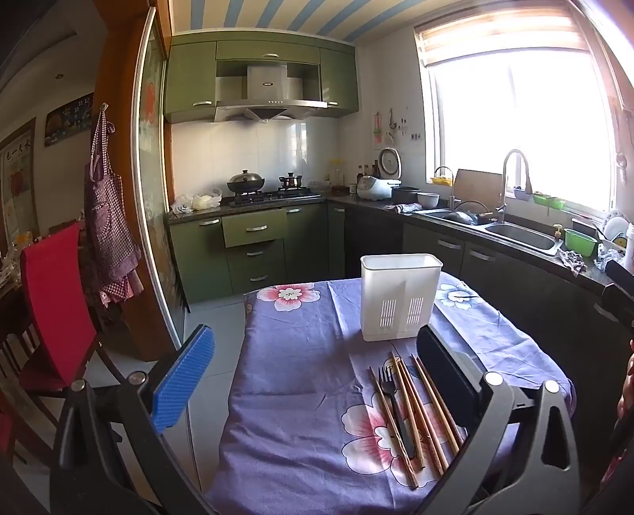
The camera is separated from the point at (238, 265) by 1.87 m.
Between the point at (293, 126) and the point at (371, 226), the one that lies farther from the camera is the point at (293, 126).
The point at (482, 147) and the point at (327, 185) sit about 1.59 m from each other.
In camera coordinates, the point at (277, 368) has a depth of 0.39 m.
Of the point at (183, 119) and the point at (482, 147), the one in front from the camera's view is the point at (482, 147).
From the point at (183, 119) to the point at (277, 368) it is 2.21 m.
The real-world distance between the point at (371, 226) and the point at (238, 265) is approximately 1.06 m.
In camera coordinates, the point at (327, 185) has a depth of 2.48 m.
